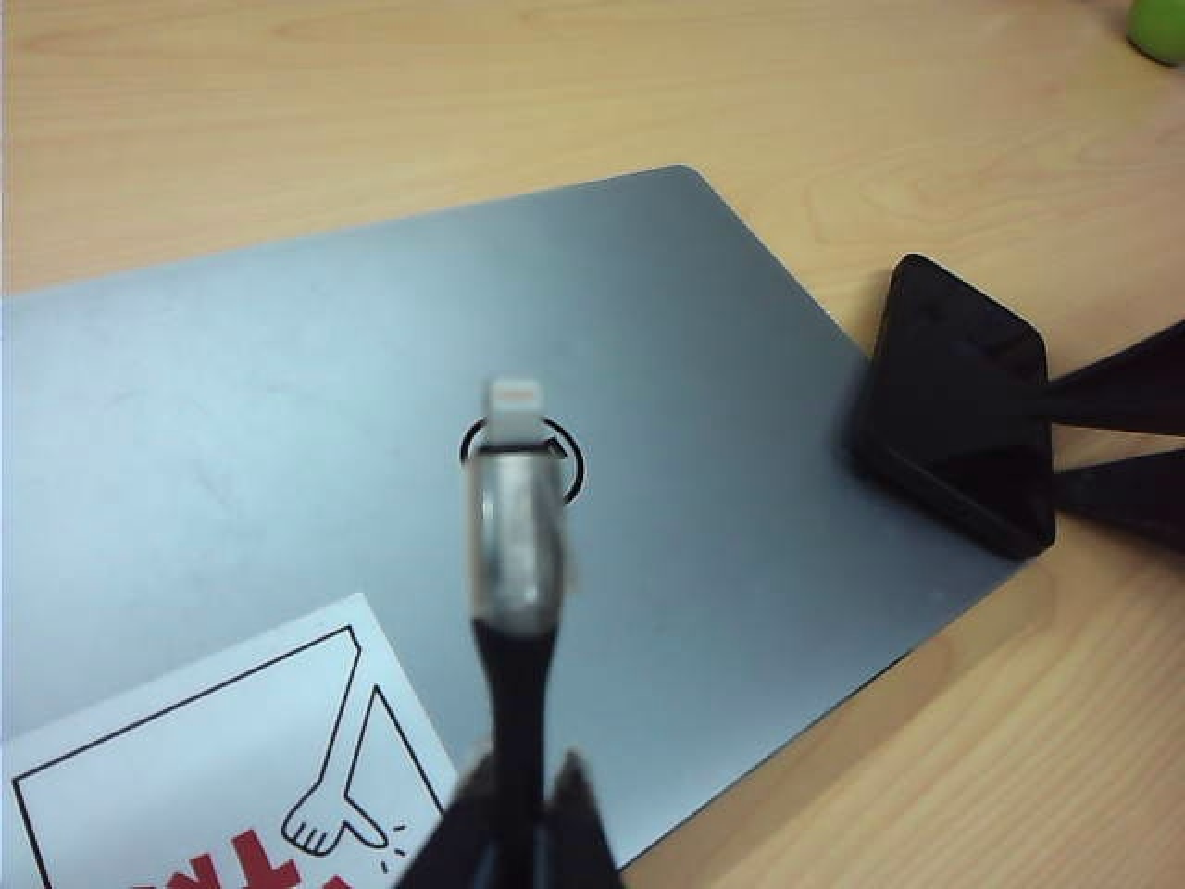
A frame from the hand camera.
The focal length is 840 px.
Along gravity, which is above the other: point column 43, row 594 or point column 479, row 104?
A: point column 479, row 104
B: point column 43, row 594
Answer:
B
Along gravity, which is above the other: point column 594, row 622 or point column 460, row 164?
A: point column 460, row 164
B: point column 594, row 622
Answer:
B
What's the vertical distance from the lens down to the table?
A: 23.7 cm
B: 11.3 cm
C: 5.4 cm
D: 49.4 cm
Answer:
A
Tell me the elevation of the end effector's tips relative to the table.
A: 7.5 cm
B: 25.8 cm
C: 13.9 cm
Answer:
C
